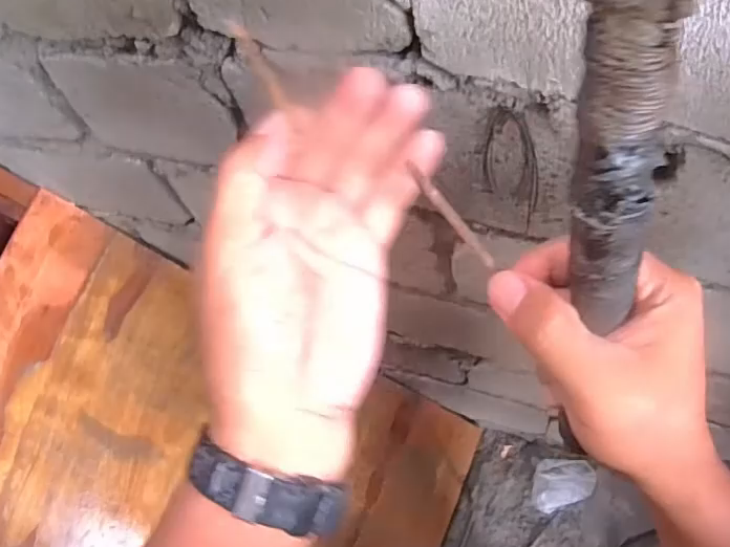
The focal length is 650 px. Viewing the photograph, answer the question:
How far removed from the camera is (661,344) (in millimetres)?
242

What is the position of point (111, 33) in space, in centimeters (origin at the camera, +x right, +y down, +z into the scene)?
(-27.3, -25.9, 61.8)

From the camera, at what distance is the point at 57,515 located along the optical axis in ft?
3.286

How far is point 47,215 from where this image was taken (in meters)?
1.086

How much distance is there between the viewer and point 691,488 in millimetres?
255

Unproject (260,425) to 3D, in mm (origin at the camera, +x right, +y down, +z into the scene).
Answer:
(-43, 60, 254)

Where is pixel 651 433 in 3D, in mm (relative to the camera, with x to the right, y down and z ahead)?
(118, 65, 244)

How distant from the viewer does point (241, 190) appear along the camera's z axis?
0.835 ft

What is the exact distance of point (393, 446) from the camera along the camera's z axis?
55.17 inches

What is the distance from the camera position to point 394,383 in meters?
1.361

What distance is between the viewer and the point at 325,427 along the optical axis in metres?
0.269

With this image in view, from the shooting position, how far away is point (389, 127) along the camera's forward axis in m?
0.285
